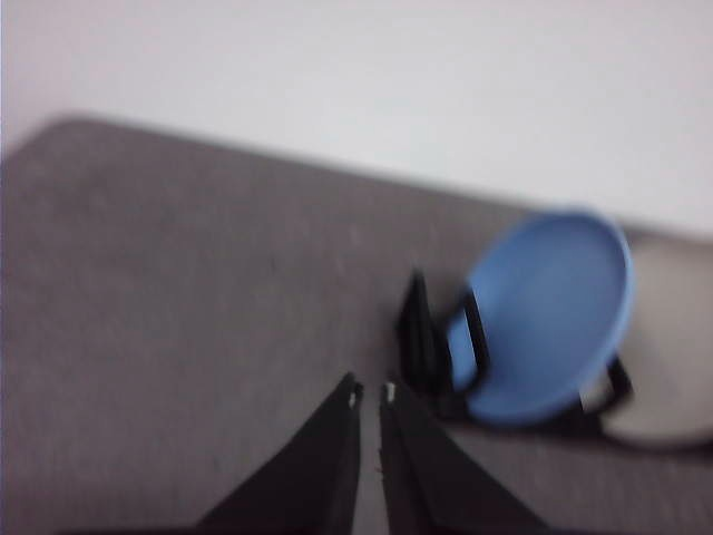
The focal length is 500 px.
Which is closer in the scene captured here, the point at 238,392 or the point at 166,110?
the point at 238,392

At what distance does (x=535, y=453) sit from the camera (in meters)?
0.448

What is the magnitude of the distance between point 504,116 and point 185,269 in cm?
50.6

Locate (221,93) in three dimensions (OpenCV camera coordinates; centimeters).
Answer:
(-21.8, -25.2, 73.8)

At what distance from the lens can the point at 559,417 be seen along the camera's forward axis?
1.509ft

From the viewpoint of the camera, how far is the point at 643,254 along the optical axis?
0.508 metres

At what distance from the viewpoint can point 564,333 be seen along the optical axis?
41.6 centimetres

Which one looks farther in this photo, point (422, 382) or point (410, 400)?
point (422, 382)

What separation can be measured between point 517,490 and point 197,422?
26.3 centimetres

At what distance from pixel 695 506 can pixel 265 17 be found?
725mm

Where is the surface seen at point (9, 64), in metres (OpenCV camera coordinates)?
(-0.512, -0.287, 0.714)

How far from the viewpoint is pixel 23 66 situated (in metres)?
0.716

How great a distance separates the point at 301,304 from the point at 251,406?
0.137m

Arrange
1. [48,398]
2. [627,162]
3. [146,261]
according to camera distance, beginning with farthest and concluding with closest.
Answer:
[627,162] → [146,261] → [48,398]

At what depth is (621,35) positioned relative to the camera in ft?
2.254

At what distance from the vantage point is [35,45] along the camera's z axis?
0.699 metres

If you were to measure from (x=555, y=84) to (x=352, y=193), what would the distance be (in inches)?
12.96

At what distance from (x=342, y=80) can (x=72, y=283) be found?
44.4cm

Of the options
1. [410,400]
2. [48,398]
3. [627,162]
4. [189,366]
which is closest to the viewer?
[410,400]

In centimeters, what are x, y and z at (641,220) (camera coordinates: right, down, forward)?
(45.9, -7.9, 86.5)

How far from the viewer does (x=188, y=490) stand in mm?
358

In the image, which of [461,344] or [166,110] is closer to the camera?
[461,344]

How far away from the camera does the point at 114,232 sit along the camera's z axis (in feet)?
1.820
